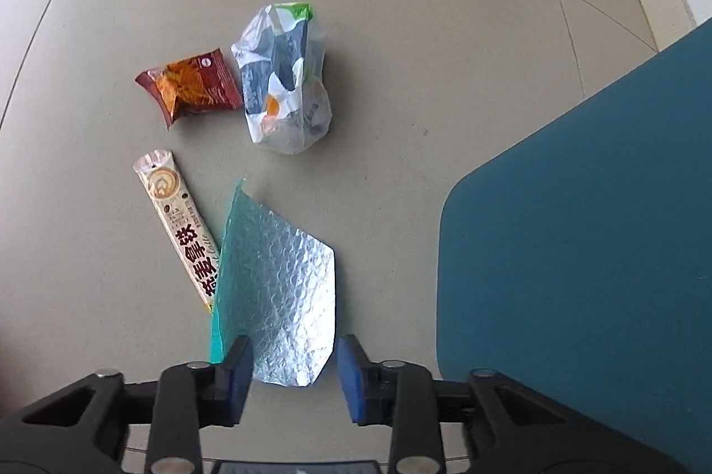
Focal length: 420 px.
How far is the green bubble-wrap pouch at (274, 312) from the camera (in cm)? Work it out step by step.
Real span ≈ 11.7 cm
Edges: (266, 383), (286, 220)
Span in pixels = √((286 - 266)² + (383 - 220)²) = 164 px
Distance = focal length · real span / span in pixels = 420 · 11.7 / 164 = 30.0 cm
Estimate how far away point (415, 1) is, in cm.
37.4
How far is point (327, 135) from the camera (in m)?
0.33
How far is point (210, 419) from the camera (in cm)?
9.6
